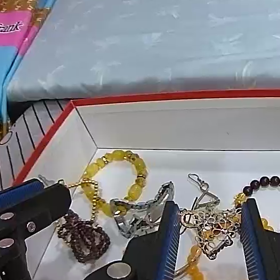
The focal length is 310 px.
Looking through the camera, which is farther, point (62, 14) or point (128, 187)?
point (62, 14)

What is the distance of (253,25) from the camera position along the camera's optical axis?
35.9 centimetres

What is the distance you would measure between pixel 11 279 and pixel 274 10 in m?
0.43

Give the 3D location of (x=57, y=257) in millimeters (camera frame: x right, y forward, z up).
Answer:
(-75, 250, -99)

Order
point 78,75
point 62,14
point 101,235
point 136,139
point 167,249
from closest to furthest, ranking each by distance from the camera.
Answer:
1. point 167,249
2. point 101,235
3. point 136,139
4. point 78,75
5. point 62,14

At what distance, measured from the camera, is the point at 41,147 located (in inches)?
10.45

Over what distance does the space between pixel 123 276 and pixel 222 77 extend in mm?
262

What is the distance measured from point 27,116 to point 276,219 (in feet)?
1.19

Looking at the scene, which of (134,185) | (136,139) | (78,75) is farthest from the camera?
(78,75)

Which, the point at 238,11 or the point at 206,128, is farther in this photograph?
the point at 238,11

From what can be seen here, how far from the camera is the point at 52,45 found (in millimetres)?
513

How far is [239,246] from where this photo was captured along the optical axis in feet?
0.67

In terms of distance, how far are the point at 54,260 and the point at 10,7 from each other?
1.912ft

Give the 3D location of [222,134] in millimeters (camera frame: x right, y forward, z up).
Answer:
(71, 261, 5)

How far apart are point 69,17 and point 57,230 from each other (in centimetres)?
47.5

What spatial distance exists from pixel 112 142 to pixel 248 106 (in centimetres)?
14.5

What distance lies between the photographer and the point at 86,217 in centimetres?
27.0

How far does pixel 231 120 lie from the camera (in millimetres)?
248

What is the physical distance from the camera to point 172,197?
253 mm

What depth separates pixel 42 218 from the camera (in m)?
0.15

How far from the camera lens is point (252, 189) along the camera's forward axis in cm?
22.8

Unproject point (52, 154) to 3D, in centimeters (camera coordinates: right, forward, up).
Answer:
(-8.1, 27.5, -1.3)

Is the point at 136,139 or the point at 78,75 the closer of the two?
the point at 136,139
